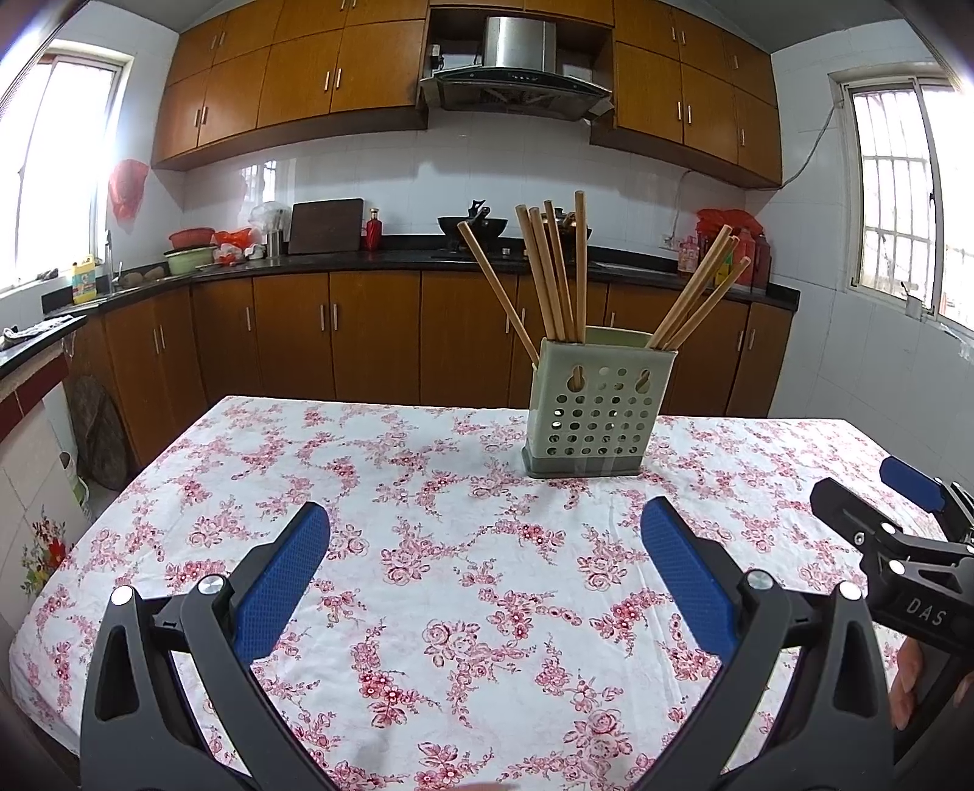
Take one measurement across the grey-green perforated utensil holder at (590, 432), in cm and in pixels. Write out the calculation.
Real size ≈ 15.7 cm
Edges: (588, 476), (610, 328)
Apparent size = sqrt((610 - 588)^2 + (476 - 328)^2) = 150 px
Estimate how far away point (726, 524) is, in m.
0.300
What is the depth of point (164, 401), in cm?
118.9
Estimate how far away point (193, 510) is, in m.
0.257
